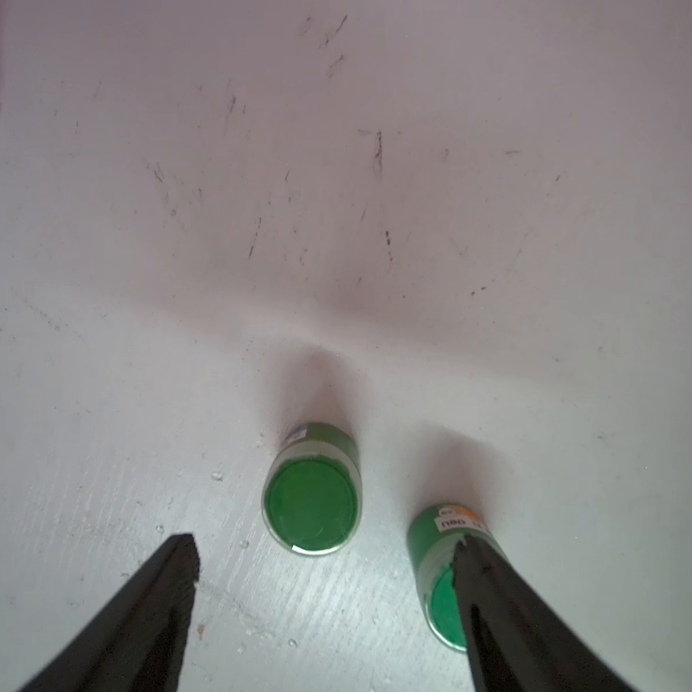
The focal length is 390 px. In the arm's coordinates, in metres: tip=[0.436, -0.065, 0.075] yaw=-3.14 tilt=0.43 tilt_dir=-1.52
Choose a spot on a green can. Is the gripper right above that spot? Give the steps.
Green can: at (314, 484)
Going straight down, the gripper lands at: (325, 499)
Gap right in the picture ≈ -0.003 m
Gap up in the picture ≈ 0.005 m
Picture right, in the arm's axes = (cos(yaw), sin(yaw)) = (cos(-3.14), sin(-3.14)) = (-1.000, -0.002)
Picture up, in the arm's axes = (-sin(yaw), cos(yaw)) = (0.002, -1.000)
Move = gap right * picture right + gap up * picture up = -0.003 * (-1.000, -0.002) + 0.005 * (0.002, -1.000) = (0.003, -0.005) m
Target = tip + move = (0.436, -0.065) + (0.003, -0.005) = (0.439, -0.070) m
Length of the move = sqrt(0.003^2 + (-0.005)^2) = 0.006 m
Lined up (within 0.02 m)? 0.006 < 0.02, so yes
